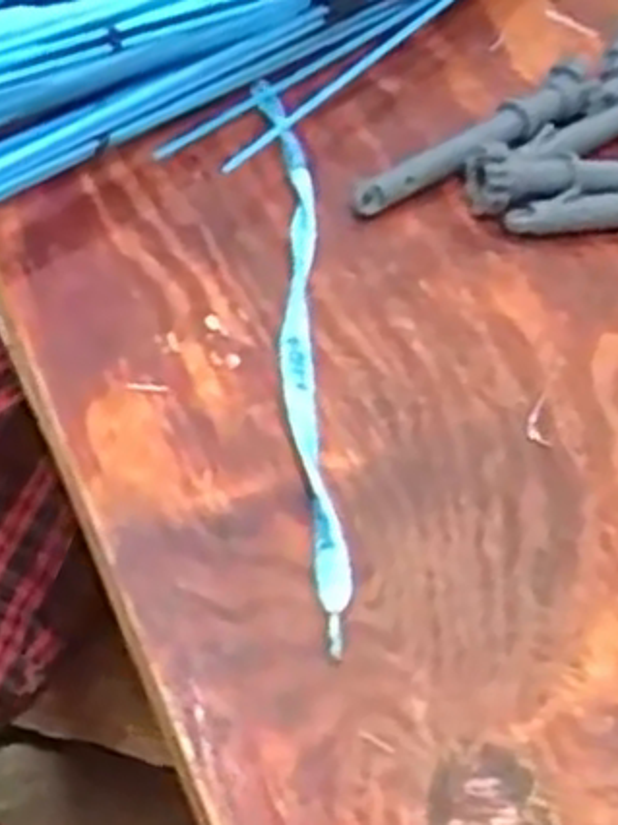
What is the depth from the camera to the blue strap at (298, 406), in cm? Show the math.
Edge pixels: (279, 100), (334, 661)
True size parallel to the image plane ≈ 16.0 cm
Size in pixels = sqrt((334 - 279)^2 + (661 - 100)^2) = 564 px
Focal length ≈ 1290 px
Distance from the camera = focal length * true size / size in pixels = 1290 * 16.0 / 564 = 36.6 cm
